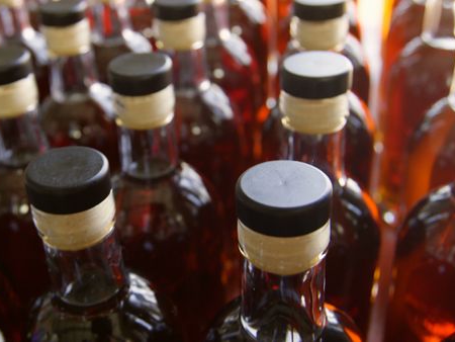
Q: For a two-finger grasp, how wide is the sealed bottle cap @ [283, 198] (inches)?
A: Around 1.3 inches across.
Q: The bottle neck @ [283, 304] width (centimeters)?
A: Something like 3.3 centimeters.
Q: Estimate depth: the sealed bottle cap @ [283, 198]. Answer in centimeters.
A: About 35.9 centimeters from the camera.
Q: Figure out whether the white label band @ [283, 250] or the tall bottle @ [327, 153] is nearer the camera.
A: The white label band.
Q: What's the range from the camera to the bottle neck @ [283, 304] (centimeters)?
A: Roughly 39.6 centimeters.
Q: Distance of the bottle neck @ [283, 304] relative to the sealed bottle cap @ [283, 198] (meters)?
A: Approximately 0.057 meters.
